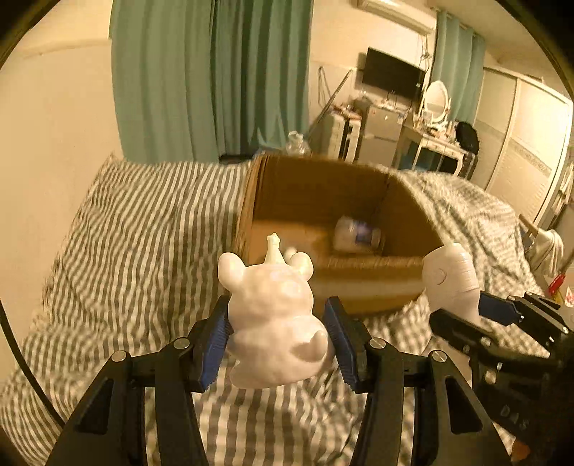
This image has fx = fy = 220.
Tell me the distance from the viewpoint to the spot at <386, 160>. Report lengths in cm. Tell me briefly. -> Looks like 194 centimetres.
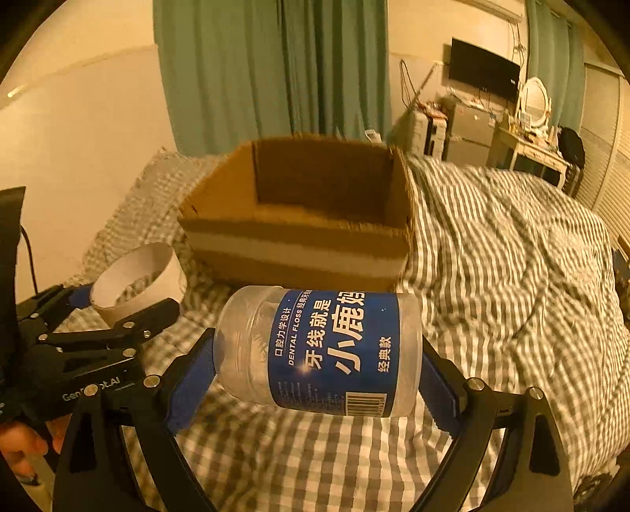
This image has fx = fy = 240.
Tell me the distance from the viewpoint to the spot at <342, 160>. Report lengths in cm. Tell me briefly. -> Looks like 40 centimetres.
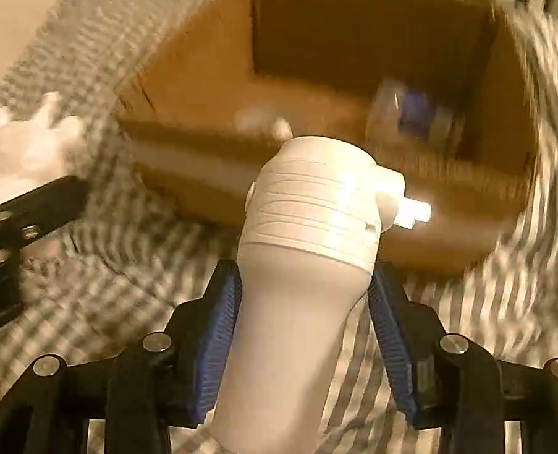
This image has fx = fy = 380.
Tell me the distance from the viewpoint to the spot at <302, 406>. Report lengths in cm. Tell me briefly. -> Looks like 10 centimetres.
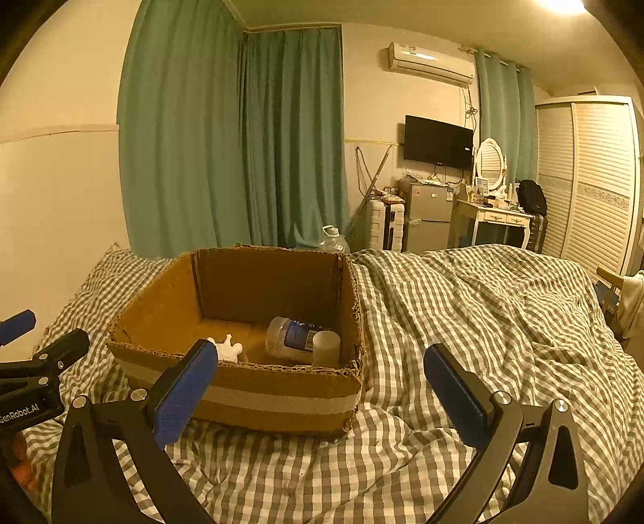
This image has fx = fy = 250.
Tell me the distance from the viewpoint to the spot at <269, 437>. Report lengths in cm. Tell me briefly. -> Looks like 25 centimetres.
